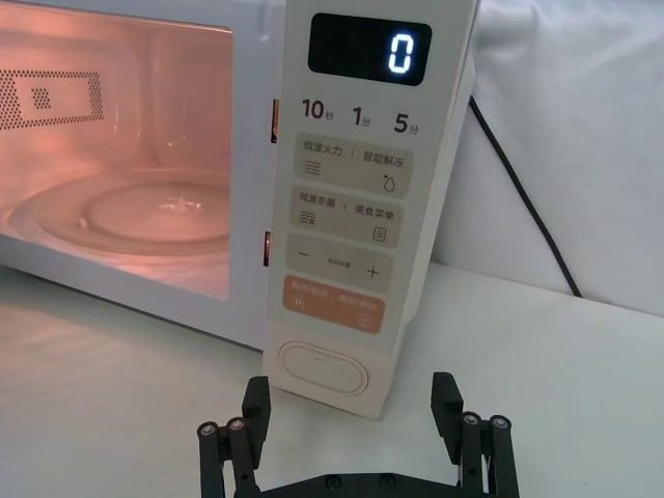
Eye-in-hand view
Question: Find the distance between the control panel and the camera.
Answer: 201 mm

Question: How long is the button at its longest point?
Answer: 57 mm

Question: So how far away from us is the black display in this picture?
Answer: 174 mm

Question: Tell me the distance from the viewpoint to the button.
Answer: 248 mm

